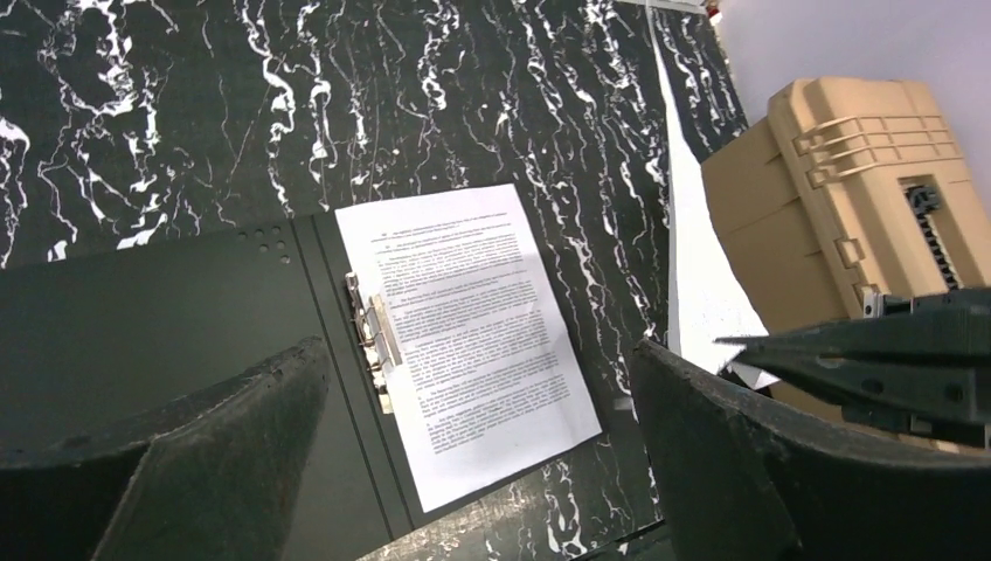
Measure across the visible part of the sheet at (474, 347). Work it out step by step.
Physical span: about 29.5 cm
Edges: (429, 195), (512, 472)
Span in the image = sqrt((512 - 429)^2 + (472 - 195)^2) = 289 px
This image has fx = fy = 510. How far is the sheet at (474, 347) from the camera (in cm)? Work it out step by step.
Distance = focal length * physical span / span in the image = 510 * 29.5 / 289 = 52.1 cm
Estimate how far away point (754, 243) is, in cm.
63.2
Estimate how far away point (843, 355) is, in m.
0.264
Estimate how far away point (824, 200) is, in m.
0.528
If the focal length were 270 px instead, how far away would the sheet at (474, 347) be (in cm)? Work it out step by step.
Distance = focal length * physical span / span in the image = 270 * 29.5 / 289 = 27.6 cm
